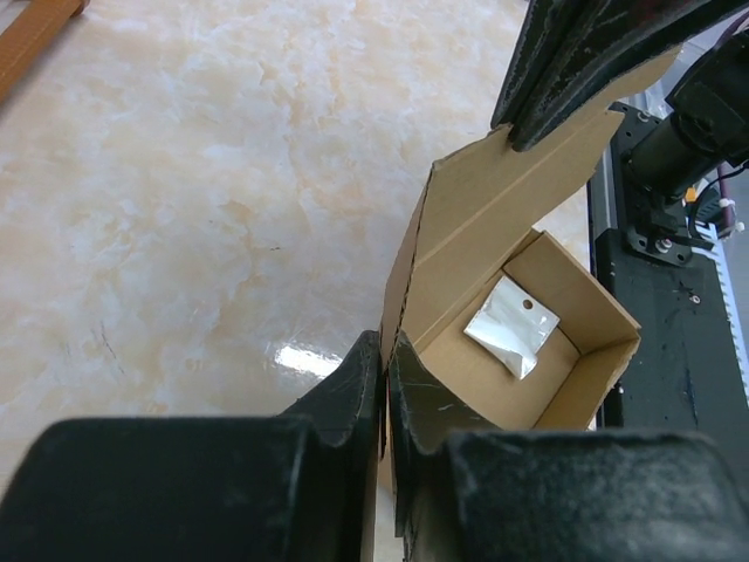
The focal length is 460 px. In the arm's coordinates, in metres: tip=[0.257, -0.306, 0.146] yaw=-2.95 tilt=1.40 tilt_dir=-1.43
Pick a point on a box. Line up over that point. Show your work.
Box: at (469, 237)
Spot straight below the gripper: (325, 425)
Error right in the picture ~ 0.030 m
Error up in the picture ~ 0.038 m
Picture right, in the arm's axes = (cos(yaw), sin(yaw)) = (cos(-2.95), sin(-2.95)) = (-0.982, -0.190)
Picture up, in the arm's axes = (-sin(yaw), cos(yaw)) = (0.190, -0.982)
Move = error right * picture right + error up * picture up = 0.030 * (-0.982, -0.190) + 0.038 * (0.190, -0.982) = (-0.022, -0.043) m
New position = tip + move = (0.257, -0.306) + (-0.022, -0.043) = (0.235, -0.349) m
Length of the move = sqrt((-0.022)**2 + (-0.043)**2) = 0.048 m
Already lined up (within 0.02 m)? 0.048 >= 0.02, so no
